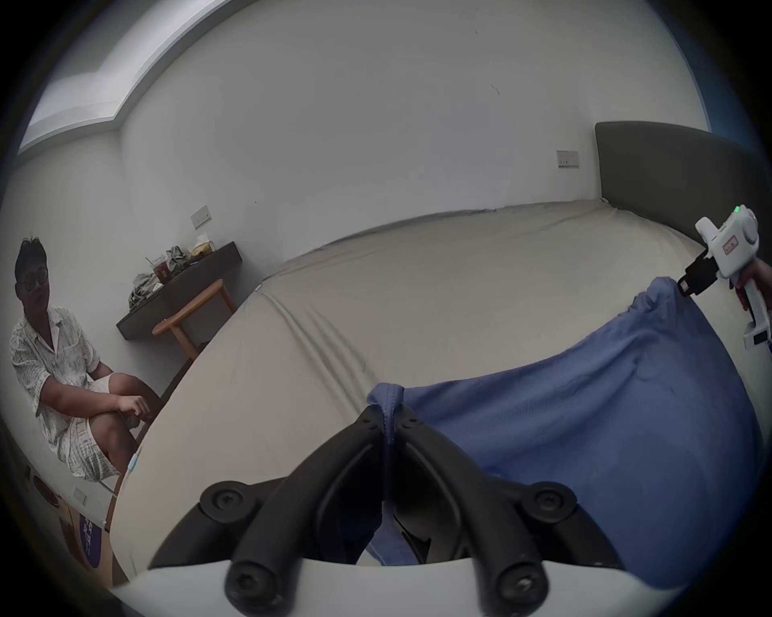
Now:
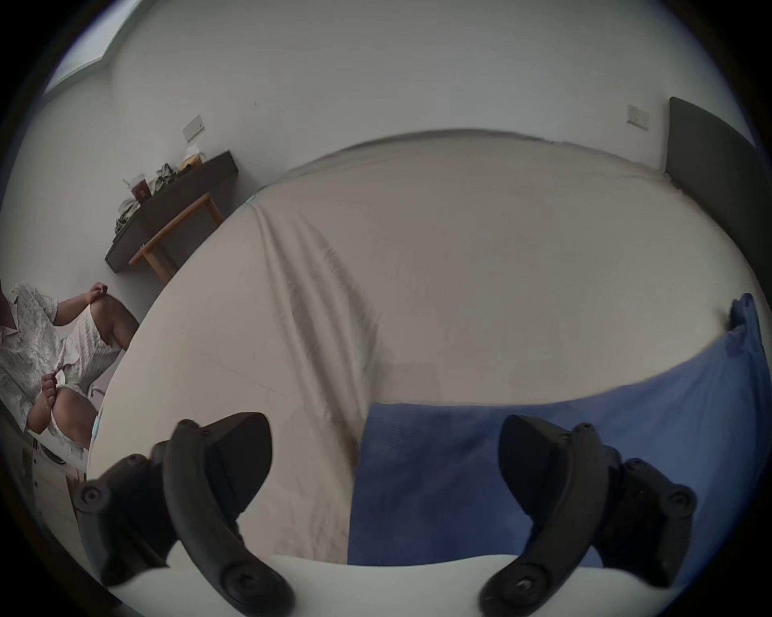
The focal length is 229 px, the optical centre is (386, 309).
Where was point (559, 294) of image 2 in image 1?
[458, 333]
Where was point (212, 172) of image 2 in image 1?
[221, 260]
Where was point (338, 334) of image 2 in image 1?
[349, 369]
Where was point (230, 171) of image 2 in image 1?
[236, 260]
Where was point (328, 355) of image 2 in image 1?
[345, 378]
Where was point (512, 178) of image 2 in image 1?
[448, 262]
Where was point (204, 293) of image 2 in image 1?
[249, 359]
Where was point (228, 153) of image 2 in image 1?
[233, 244]
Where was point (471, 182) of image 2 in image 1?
[420, 272]
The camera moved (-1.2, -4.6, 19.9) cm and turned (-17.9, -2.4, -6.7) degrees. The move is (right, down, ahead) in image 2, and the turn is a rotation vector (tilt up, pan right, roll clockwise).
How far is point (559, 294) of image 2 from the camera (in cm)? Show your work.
Match in image 1: (458, 333)
Lens distortion: too large to triangulate
Estimated depth: about 15.8 cm
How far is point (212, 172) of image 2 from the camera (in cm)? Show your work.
Match in image 1: (221, 260)
Lens distortion: too large to triangulate
Estimated depth: about 72.9 cm
